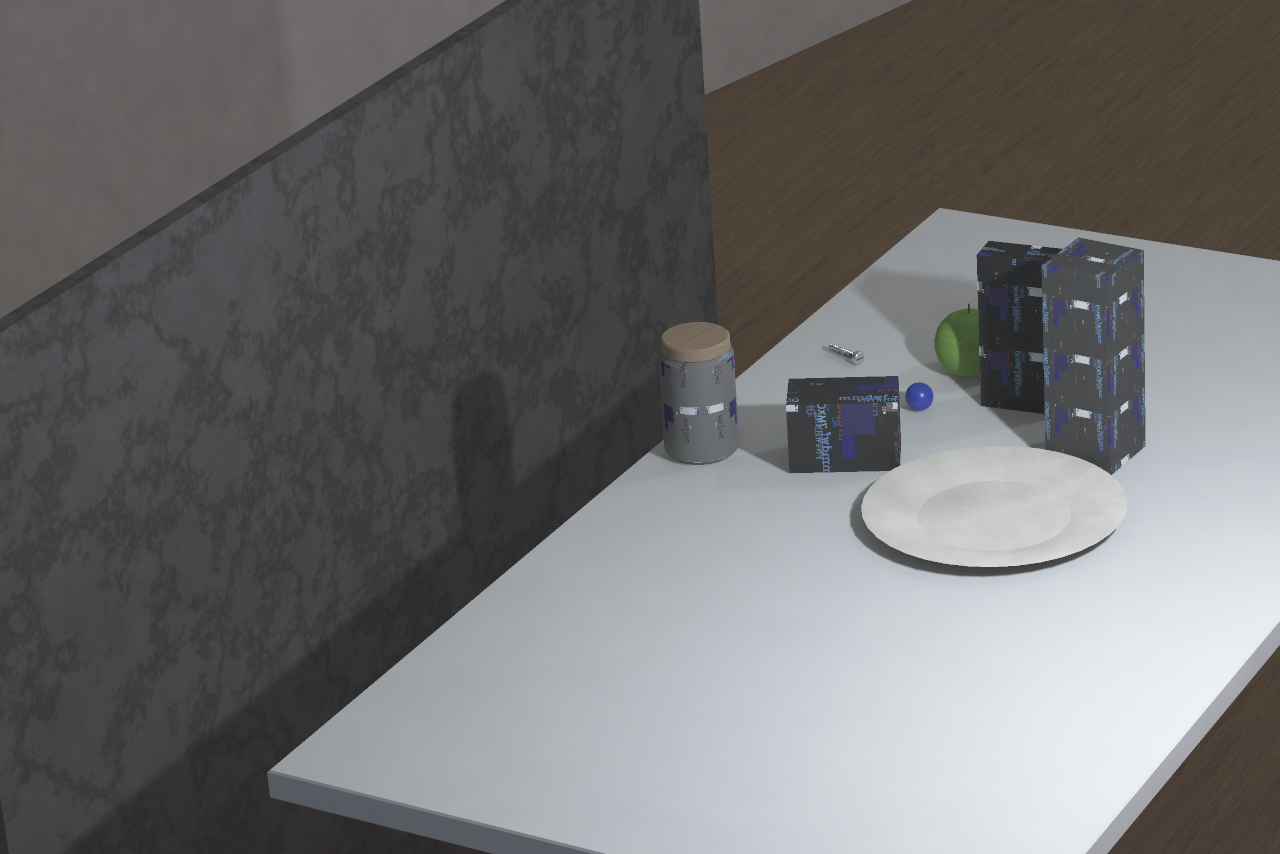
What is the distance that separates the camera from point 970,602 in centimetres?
389.3

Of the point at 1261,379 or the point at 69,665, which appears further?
the point at 1261,379

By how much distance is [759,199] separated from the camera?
720.8cm

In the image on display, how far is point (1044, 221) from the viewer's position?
277.15 inches

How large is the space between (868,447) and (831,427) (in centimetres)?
4.4

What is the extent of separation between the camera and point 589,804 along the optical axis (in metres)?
3.60

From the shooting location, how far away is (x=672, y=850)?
352.2 centimetres

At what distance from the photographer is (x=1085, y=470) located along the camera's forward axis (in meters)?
4.10

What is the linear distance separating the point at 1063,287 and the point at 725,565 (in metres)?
0.44

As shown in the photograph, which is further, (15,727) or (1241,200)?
(1241,200)

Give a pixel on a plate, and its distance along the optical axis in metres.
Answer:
(994, 506), 4.061 metres

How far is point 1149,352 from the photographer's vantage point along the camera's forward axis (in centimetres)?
437.3

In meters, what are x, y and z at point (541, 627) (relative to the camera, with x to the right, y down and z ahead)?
(-0.095, 0.193, 3.901)

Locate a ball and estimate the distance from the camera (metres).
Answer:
[919,396], 4.260 metres

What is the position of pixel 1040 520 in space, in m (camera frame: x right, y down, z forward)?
(0.398, 0.093, 4.028)

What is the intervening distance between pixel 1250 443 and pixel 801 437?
1.515ft

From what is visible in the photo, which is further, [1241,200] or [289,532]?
[1241,200]

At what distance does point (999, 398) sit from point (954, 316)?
11.4 cm

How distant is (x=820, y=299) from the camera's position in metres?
6.80
